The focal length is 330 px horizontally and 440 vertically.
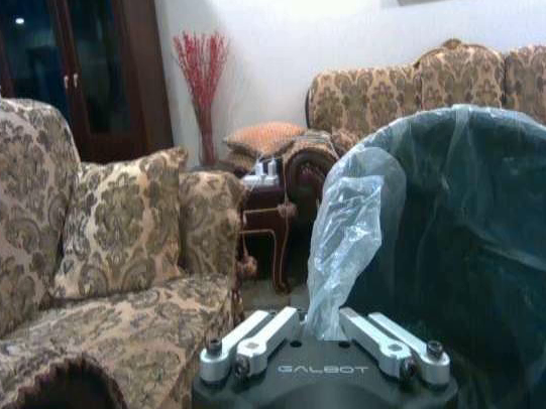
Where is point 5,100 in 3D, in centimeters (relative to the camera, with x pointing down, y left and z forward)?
(-27.4, 92.9, 120.0)

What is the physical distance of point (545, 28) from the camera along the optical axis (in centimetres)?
213.5

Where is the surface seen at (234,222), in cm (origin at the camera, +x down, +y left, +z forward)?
(4.7, 13.8, 121.7)

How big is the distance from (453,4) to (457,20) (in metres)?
0.089

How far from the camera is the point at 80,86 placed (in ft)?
7.633

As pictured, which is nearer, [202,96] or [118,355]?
[118,355]

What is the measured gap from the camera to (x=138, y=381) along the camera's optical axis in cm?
74.9

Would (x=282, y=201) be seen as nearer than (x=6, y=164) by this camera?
No

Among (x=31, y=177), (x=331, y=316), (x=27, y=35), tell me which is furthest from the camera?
(x=27, y=35)

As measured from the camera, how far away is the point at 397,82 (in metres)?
2.098

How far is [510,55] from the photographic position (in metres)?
1.980

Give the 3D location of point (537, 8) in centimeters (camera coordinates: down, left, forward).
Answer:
(-102.6, -184.5, 212.2)

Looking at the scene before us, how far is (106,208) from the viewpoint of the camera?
1170 millimetres

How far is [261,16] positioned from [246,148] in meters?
0.860

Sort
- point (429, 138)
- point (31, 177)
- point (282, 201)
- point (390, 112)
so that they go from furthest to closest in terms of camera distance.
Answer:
point (390, 112)
point (282, 201)
point (31, 177)
point (429, 138)

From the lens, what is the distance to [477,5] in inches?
85.87

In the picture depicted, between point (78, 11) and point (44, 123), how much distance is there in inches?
50.82

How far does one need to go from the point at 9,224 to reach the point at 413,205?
1223 millimetres

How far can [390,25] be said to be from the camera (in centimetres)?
229.7

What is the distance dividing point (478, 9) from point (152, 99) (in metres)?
2.393

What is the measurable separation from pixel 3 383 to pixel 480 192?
52.3 cm

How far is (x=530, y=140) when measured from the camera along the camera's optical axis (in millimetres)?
206

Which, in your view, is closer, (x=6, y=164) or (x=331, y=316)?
(x=331, y=316)
